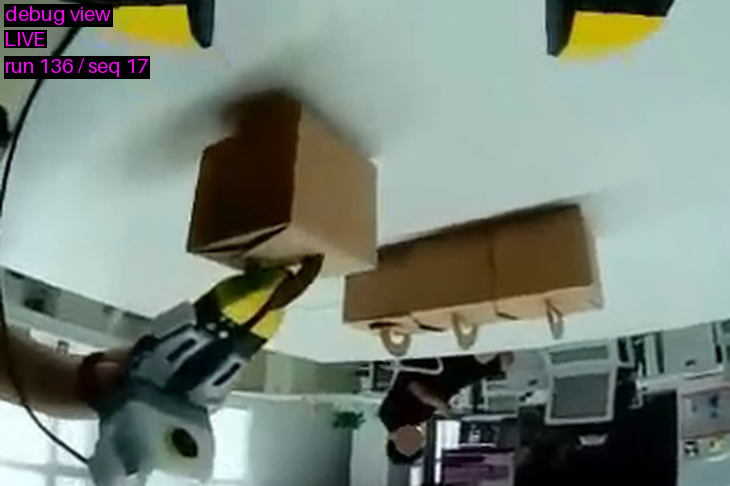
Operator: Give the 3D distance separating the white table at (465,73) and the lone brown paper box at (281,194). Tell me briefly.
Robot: 5.2 inches or so.
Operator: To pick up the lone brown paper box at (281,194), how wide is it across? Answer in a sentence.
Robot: My estimate is 5.0 inches.
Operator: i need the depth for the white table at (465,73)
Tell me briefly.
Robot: 10.0 inches from the camera.
